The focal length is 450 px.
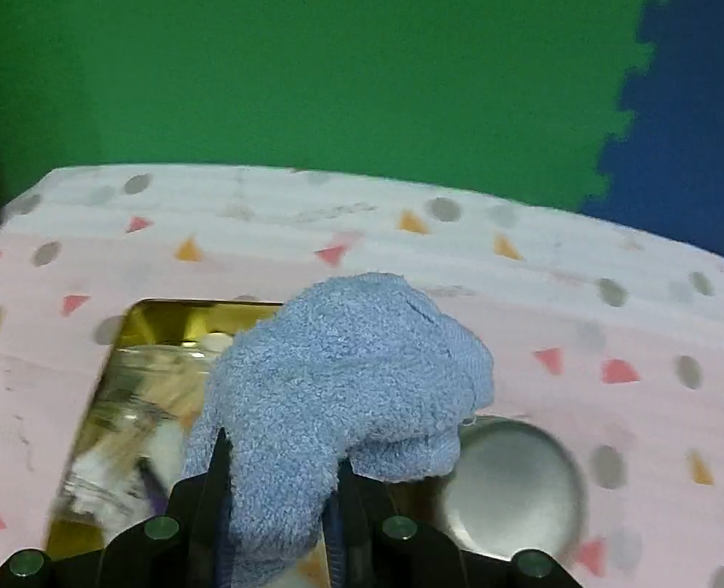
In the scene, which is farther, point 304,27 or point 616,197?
point 616,197

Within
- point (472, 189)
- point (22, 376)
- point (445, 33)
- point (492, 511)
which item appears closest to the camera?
point (492, 511)

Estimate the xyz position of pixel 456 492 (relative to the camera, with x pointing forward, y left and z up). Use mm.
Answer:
(207, -50, -98)

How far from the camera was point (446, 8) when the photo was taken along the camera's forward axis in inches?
12.46

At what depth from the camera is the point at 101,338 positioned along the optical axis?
0.969ft

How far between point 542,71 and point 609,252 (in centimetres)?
17.8

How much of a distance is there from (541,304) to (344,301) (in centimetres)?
26.1

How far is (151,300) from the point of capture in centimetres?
26.4

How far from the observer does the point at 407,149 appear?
414 mm

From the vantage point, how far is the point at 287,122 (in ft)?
1.341

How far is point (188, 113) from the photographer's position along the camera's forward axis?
1.343 feet

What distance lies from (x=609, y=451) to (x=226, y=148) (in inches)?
17.22

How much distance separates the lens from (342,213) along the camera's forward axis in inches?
15.68

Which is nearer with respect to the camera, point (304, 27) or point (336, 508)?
point (336, 508)

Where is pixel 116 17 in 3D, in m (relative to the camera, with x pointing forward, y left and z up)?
(0.333, 0.224, 0.282)

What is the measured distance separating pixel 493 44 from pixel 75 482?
1.417ft

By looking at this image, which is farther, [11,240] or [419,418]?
[11,240]

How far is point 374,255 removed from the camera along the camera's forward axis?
1.205ft

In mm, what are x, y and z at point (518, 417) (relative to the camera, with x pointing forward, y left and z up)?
(280, -107, -80)

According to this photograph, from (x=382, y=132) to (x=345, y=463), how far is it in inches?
14.22

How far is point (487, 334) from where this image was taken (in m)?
0.322

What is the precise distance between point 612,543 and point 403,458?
21.1cm

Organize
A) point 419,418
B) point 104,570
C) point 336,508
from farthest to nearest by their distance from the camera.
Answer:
point 419,418, point 336,508, point 104,570
